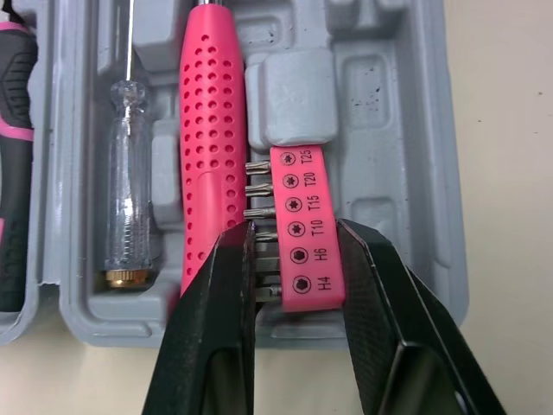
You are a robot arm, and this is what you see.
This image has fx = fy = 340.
From where the picture was taken, the pink bit holder is about 96 mm away.
Measured along its longest side, the pink bit holder is about 48 mm.
The pink bit holder is roughly 16 mm across.
